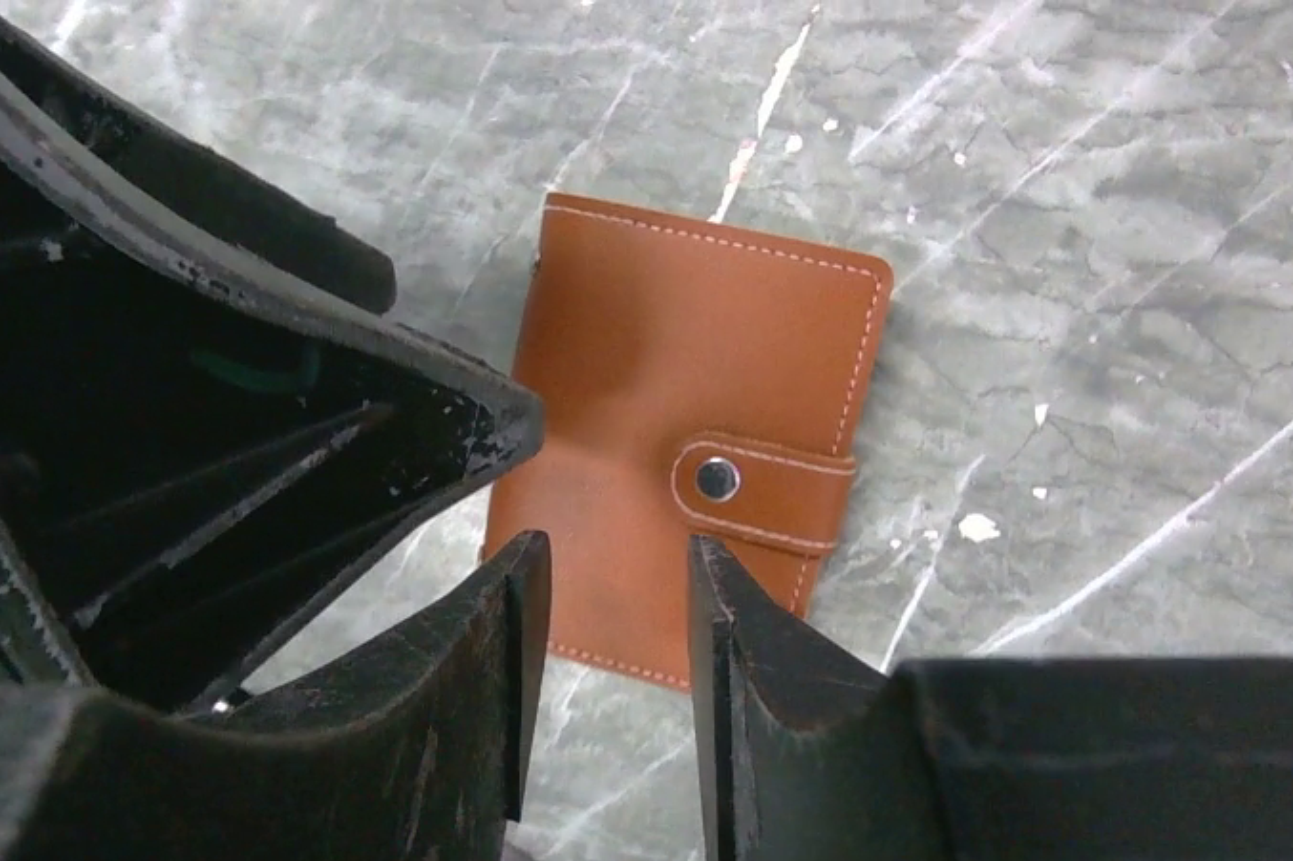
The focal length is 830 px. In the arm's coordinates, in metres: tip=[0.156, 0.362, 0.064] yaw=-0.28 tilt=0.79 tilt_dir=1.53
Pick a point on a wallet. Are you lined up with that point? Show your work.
Wallet: at (698, 338)
Where the gripper would land, going straight down: (663, 520)
Gap right in the image ≈ 0.008 m
Gap up in the image ≈ 0.040 m
Image right, in the arm's axes = (cos(yaw), sin(yaw)) = (cos(-0.28), sin(-0.28)) = (0.961, -0.276)
Image up, in the arm's axes = (-sin(yaw), cos(yaw)) = (0.276, 0.961)
Move = gap right × image right + gap up × image up = 0.008 × (0.961, -0.276) + 0.040 × (0.276, 0.961) = (0.019, 0.036) m
Goal = tip + move = (0.156, 0.362) + (0.019, 0.036) = (0.175, 0.398) m
Distance to move = √(0.019² + 0.036²) = 0.041 m
Lined up (within 0.02 m)? 0.041 ≥ 0.02, so no
